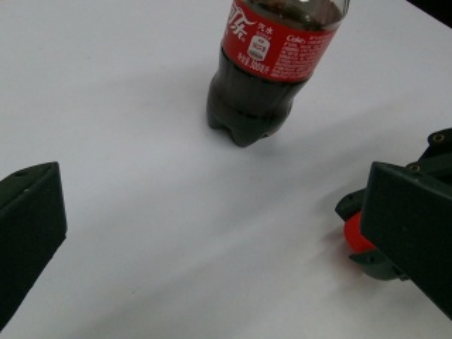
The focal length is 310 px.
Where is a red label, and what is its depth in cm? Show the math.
Position in the image: (276, 51)
Edge pixels: (227, 31), (318, 60)
Apparent size = √((318 - 227)² + (60 - 31)²) = 96 px
Physical size ≈ 5.5 cm
Distance = focal length × physical size / apparent size = 310 × 5.5 / 96 = 17.8 cm
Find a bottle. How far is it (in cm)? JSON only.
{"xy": [280, 31], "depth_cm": 15.5}
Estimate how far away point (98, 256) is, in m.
0.17
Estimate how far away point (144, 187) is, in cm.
19.8
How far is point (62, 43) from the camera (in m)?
0.27
